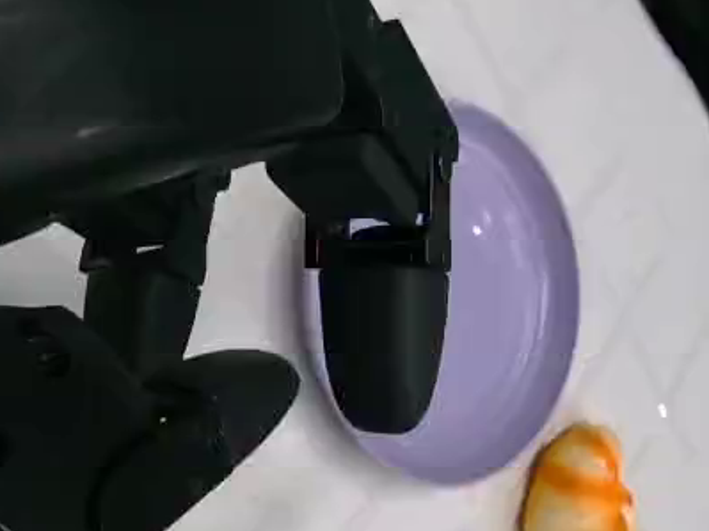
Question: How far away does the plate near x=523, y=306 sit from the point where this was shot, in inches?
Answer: 16.6 inches

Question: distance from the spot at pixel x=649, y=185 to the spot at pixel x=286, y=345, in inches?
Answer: 13.6 inches

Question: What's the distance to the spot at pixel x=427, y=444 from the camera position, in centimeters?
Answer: 36.7 centimeters

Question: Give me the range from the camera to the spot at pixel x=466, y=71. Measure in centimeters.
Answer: 41.5 centimeters

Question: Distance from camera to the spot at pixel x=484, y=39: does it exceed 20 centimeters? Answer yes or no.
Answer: yes

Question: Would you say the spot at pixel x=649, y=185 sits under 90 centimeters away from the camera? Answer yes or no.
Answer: yes

